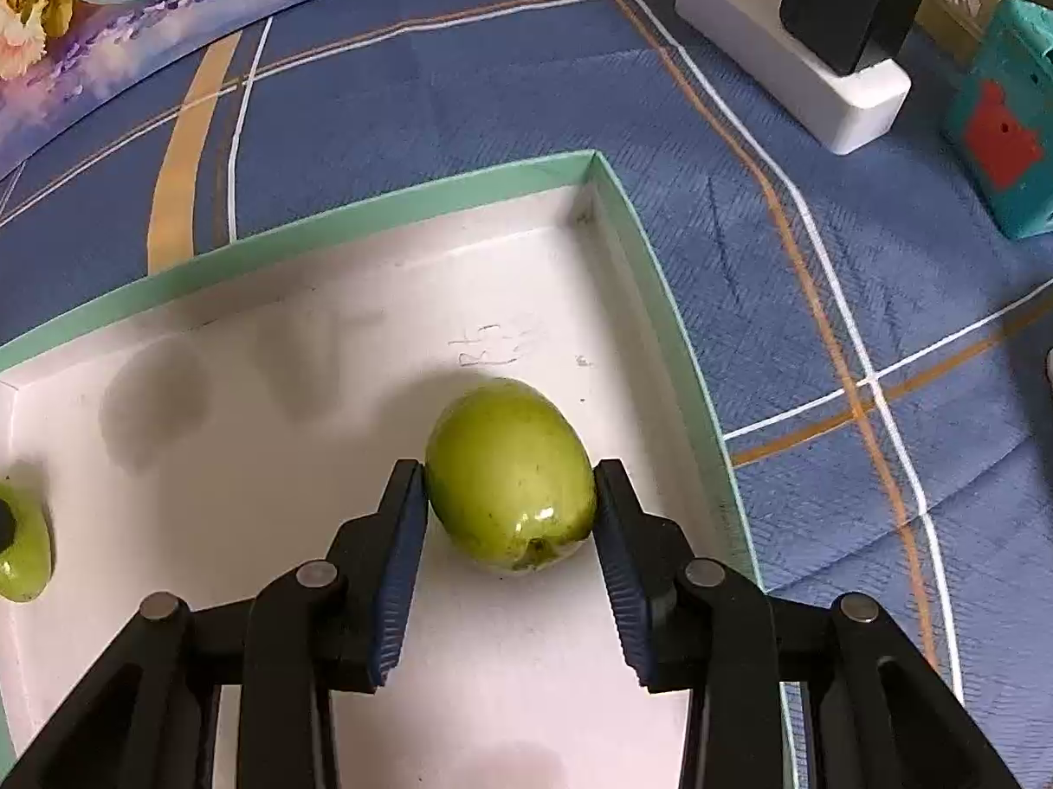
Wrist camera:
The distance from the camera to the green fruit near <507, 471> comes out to 10.3 centimetres.
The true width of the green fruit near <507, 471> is 3.4 centimetres.
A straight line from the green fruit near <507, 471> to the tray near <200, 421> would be 12.2 centimetres long.
